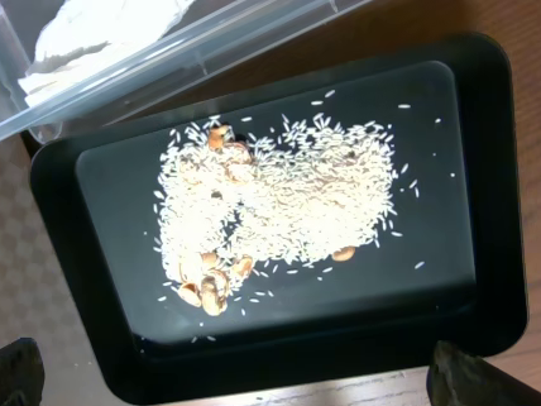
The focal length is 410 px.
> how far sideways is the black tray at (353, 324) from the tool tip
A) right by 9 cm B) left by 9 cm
A) right by 9 cm
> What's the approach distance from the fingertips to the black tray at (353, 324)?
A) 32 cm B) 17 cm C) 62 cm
B) 17 cm
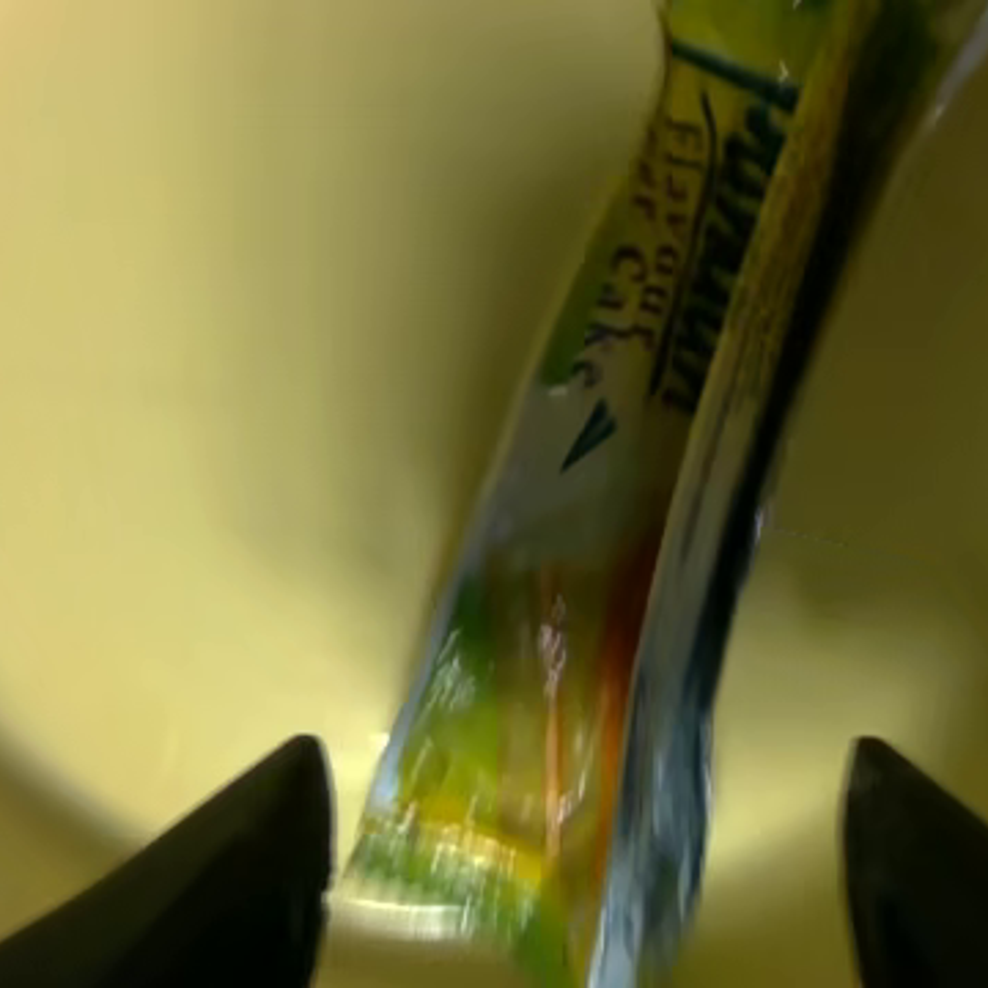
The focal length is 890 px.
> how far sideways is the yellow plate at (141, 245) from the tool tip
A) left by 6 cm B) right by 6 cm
A) left by 6 cm
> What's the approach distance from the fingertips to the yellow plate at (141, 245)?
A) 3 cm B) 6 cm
B) 6 cm
